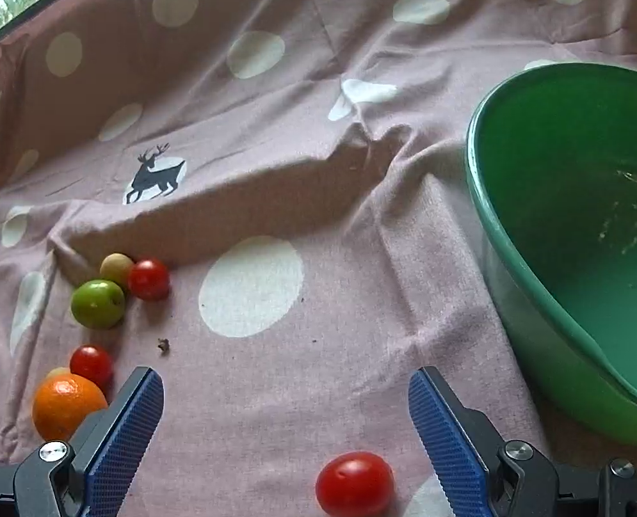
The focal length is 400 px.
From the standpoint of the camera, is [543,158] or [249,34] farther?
[249,34]

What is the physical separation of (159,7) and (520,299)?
1.760 ft

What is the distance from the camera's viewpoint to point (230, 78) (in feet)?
1.294

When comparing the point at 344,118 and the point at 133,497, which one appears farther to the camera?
the point at 344,118

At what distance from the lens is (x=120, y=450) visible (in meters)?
0.078

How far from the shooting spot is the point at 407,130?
234 millimetres

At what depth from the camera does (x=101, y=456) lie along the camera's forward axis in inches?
2.73

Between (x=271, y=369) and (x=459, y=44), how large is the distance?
0.363m

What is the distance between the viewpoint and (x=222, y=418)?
18.3cm

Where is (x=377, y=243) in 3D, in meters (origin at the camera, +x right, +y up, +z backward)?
(0.031, 0.008, -0.208)

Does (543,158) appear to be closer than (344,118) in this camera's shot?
Yes

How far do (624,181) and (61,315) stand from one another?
391 millimetres

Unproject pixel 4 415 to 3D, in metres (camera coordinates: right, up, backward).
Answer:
(-0.193, -0.097, -0.172)

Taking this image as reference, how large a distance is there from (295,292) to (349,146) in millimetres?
97

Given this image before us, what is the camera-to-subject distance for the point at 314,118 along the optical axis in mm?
322

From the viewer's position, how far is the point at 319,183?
244mm

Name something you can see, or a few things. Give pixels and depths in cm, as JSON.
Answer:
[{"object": "bowl", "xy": [547, 238], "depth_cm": 19.3}]

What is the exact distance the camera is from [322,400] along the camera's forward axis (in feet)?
0.579
